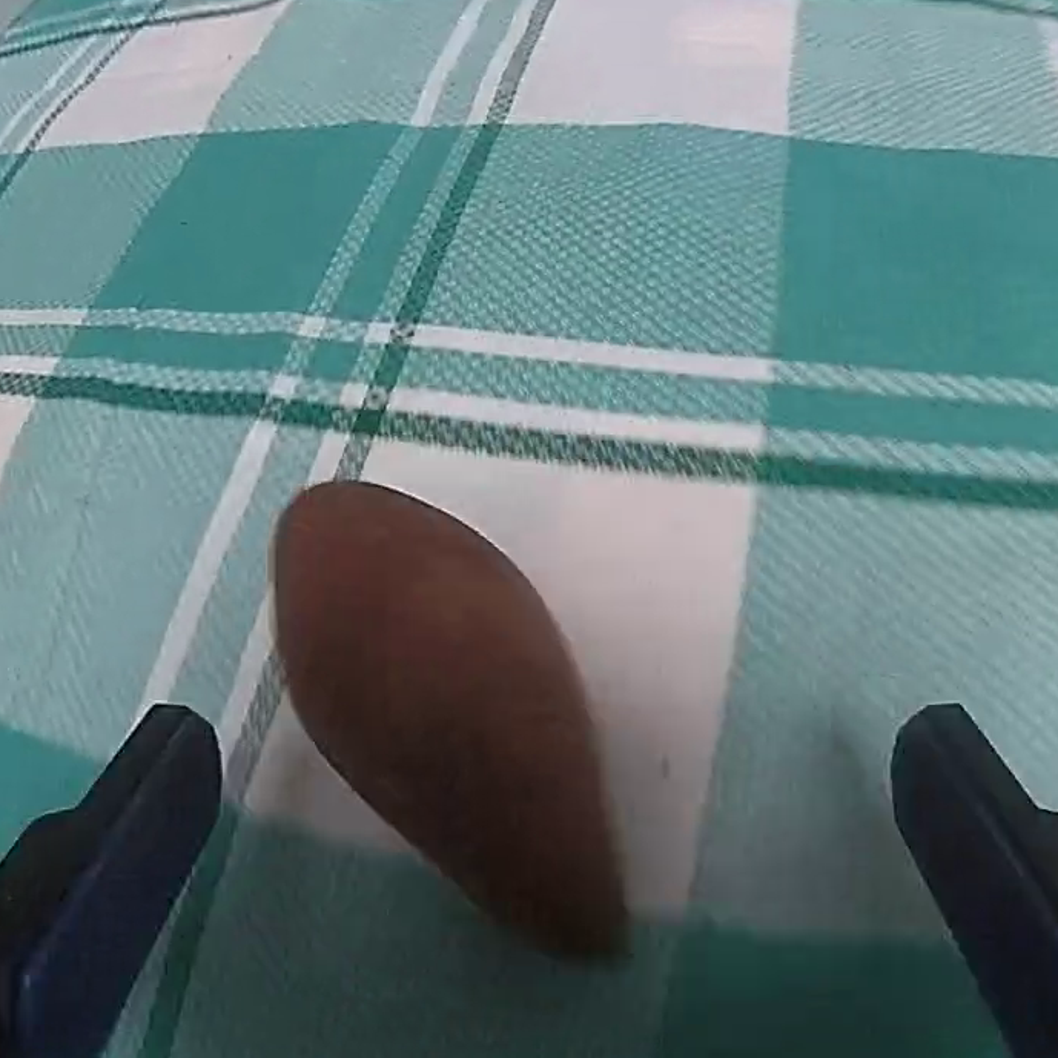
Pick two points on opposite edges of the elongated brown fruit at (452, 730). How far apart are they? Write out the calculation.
Real span ≈ 3.5 cm
Edges: (371, 806), (560, 632)
Apparent span = √((560 − 371)² + (806 − 632)²) = 257 px
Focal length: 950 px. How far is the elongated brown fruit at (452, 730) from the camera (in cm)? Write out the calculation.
Distance = focal length × real span ÷ apparent span = 950 × 3.5 ÷ 257 = 12.9 cm
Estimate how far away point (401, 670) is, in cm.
11.8
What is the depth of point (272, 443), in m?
0.189
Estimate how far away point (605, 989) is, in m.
0.123
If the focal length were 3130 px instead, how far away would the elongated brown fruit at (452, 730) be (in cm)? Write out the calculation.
Distance = focal length × real span ÷ apparent span = 3130 × 3.5 ÷ 257 = 42.6 cm
